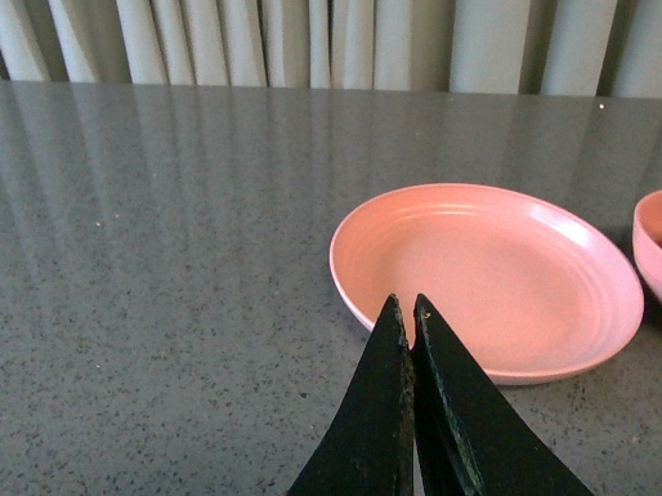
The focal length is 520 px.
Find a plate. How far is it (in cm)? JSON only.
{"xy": [532, 286], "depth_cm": 34.5}
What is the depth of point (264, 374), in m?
0.282
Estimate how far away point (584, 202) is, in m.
0.457
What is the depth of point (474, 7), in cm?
67.4
